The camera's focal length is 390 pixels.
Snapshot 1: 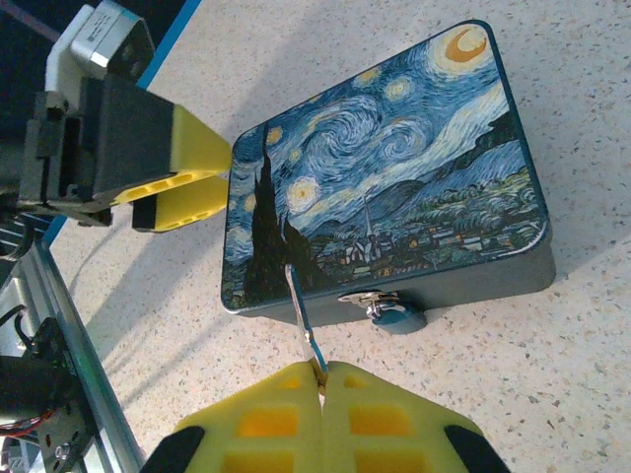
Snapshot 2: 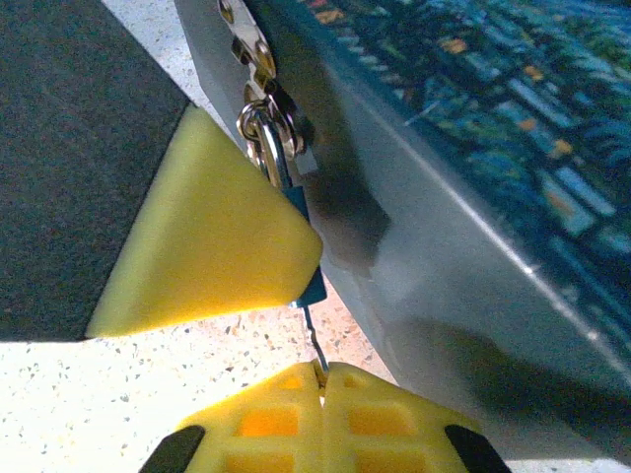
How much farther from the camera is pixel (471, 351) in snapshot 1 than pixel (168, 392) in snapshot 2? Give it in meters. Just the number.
0.057
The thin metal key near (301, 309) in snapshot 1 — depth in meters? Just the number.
0.110
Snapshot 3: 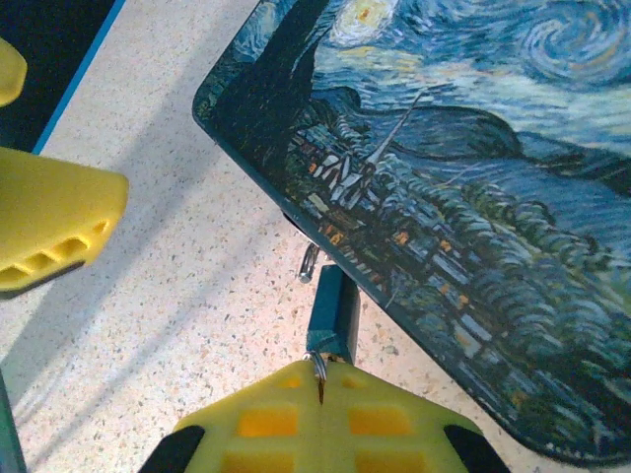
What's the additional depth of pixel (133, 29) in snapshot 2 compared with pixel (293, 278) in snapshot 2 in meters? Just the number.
0.175
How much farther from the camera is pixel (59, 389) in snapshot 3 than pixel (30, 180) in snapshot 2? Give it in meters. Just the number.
0.246
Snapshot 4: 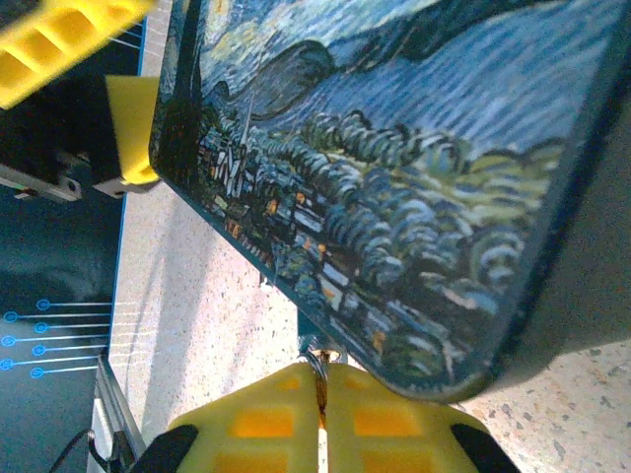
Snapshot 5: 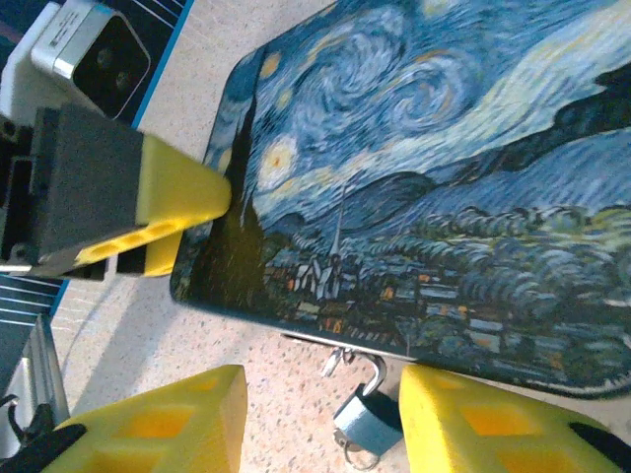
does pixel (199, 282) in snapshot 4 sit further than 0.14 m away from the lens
yes
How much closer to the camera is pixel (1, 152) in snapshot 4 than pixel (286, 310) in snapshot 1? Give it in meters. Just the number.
0.070
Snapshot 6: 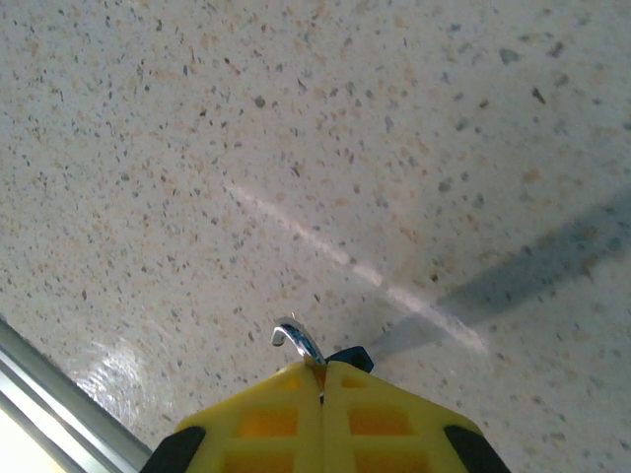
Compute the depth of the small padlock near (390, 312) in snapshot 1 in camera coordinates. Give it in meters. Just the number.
0.213
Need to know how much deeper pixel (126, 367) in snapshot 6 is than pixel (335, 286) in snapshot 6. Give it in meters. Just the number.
0.062
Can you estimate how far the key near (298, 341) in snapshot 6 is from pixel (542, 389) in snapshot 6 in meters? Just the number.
0.074
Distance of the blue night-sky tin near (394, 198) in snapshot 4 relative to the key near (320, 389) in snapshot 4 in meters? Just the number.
0.048
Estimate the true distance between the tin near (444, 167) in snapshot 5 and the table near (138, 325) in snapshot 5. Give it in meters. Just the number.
0.346
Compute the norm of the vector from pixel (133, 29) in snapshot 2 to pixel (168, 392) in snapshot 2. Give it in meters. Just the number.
0.228
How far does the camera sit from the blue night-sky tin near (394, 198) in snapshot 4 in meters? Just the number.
0.051
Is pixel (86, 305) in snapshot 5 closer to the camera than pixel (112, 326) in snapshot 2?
no
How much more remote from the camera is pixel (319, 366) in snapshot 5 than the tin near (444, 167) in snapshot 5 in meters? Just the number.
0.104
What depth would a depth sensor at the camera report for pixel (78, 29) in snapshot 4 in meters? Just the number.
0.117
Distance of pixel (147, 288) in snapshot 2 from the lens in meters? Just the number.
0.049
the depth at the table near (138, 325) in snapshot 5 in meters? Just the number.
0.361
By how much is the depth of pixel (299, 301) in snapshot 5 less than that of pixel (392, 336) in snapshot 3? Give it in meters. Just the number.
0.040
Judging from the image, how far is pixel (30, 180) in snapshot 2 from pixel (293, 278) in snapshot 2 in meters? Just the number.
0.044
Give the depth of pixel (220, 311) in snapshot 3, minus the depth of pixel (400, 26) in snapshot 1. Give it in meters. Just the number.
-0.109
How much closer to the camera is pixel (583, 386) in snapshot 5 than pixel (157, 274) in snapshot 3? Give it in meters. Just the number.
0.199
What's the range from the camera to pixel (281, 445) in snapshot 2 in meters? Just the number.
0.059
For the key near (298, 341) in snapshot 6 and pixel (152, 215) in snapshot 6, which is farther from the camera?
pixel (152, 215) in snapshot 6
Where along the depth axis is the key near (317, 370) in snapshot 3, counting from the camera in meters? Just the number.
0.086
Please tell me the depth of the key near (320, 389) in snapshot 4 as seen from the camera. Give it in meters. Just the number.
0.080
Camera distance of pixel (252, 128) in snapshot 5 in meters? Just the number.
0.165
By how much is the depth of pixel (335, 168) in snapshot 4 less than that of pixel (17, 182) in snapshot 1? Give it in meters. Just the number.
0.142
